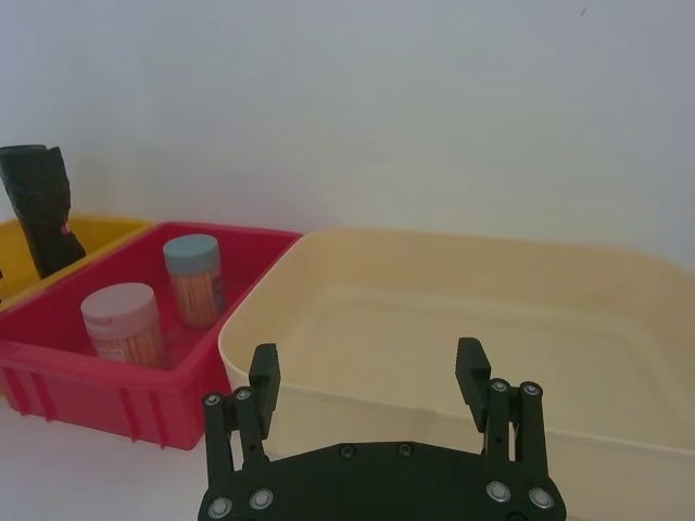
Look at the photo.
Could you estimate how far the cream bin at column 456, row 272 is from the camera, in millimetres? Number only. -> 448
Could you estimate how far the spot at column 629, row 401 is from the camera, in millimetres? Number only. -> 332
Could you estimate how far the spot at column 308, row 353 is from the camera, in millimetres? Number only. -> 387
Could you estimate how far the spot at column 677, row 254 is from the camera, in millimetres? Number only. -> 396
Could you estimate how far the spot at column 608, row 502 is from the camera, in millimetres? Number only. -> 216
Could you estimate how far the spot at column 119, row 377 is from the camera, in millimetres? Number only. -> 260
